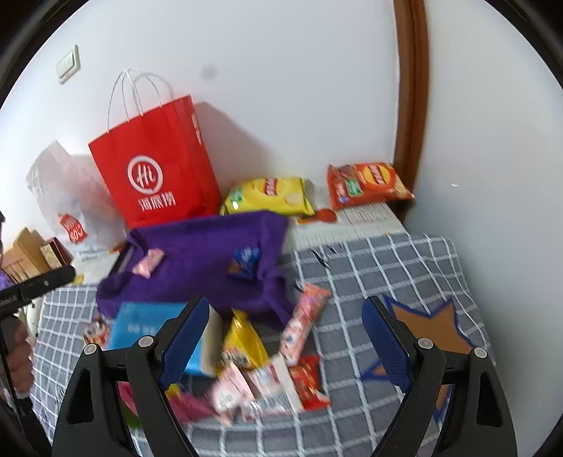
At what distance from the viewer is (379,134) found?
45.0cm

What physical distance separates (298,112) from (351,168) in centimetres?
17.6

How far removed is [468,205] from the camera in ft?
0.980

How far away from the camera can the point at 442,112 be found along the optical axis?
0.980 ft

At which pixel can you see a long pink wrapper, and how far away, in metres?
(304, 322), 0.242 metres

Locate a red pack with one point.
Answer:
(310, 381)

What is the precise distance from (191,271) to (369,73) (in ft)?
1.785

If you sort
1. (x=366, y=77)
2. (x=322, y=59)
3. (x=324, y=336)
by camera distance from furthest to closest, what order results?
1. (x=366, y=77)
2. (x=322, y=59)
3. (x=324, y=336)

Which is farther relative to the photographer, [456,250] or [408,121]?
[408,121]

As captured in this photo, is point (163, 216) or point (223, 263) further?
point (163, 216)

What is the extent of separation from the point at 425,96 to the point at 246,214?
1.552 ft

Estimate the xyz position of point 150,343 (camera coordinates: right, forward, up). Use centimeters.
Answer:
(-5.0, 6.2, -3.9)

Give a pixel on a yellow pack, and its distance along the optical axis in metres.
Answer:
(243, 339), 0.214 metres

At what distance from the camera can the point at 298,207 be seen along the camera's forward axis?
0.429 m

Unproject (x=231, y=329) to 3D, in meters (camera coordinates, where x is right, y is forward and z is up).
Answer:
(-0.060, 0.220, -0.100)

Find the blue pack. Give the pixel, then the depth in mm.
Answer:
(244, 262), 334 mm

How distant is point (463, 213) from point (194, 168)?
0.522 m

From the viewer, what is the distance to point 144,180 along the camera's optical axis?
1.160 feet

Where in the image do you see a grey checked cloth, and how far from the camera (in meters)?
[387,267], 0.319 meters

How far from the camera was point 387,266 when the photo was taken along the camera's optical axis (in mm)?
320

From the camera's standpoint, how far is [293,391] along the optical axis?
0.186 metres

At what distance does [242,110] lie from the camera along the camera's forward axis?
0.388 meters

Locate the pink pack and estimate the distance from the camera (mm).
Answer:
[149,263], 351 mm
